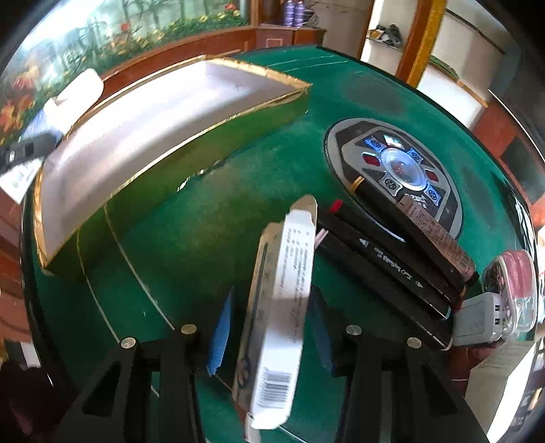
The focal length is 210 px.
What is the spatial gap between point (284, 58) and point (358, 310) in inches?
19.63

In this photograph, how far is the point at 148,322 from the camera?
115 mm

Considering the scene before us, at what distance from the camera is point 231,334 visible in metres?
0.116

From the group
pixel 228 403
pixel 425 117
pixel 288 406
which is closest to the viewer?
pixel 288 406

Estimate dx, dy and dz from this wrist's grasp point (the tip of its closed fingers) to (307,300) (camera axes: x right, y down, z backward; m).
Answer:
(0.017, -0.006, 0.035)

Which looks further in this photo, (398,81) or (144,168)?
(398,81)

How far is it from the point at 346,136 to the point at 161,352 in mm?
246

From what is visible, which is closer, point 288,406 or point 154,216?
point 288,406

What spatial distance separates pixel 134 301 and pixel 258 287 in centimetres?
9.2

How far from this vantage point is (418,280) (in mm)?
124

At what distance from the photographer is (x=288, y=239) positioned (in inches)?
4.22

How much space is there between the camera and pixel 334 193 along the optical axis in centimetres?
16.7

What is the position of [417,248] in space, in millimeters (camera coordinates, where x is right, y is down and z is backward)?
(118, 11, -136)

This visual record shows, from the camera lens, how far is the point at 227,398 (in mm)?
97

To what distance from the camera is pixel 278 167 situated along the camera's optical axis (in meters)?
0.177

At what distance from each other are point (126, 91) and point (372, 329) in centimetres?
40.7

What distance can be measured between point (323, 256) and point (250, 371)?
0.290 ft

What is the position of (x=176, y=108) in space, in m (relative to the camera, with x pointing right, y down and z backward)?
(-0.123, -0.169, -0.222)

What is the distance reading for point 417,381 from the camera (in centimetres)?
4.3

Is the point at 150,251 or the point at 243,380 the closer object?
the point at 243,380

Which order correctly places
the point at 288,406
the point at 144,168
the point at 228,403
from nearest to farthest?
1. the point at 288,406
2. the point at 228,403
3. the point at 144,168

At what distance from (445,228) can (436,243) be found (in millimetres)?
45

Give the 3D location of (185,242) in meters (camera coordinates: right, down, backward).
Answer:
(-0.060, 0.005, -0.142)

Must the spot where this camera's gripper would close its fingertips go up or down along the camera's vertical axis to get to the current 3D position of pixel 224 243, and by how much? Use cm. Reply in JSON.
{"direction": "up", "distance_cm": 3.1}

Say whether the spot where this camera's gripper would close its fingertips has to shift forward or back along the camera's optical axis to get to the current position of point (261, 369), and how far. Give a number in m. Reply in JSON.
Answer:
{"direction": "back", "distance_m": 0.052}

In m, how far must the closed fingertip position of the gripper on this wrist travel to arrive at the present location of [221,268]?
0.036

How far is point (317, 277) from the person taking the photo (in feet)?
0.441
